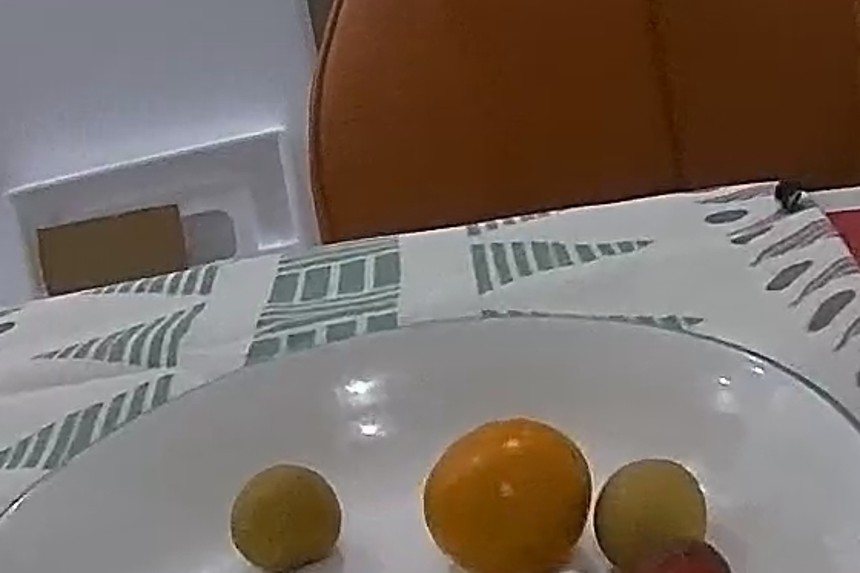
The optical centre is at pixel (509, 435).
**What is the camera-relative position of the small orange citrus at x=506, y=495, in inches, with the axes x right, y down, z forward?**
-0.1, 1.0, 10.0

